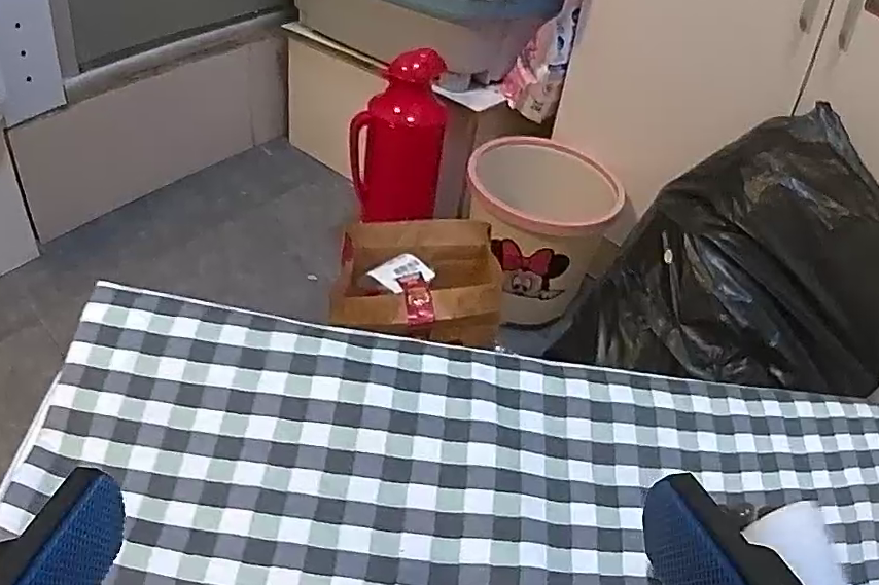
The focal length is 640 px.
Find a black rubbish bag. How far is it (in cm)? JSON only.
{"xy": [758, 270], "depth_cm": 66.3}
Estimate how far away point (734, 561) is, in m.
0.08
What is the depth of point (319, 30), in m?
1.11
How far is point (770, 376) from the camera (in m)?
0.66
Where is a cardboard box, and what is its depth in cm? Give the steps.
Position in the image: (466, 289)
Endpoints: (343, 265), (502, 288)
Span in the image = sqrt((502 - 343)**2 + (288 - 265)**2) = 161 px
Physical span ~ 18.0 cm
Depth = focal length * physical span / span in the image = 640 * 18.0 / 161 = 71.6 cm
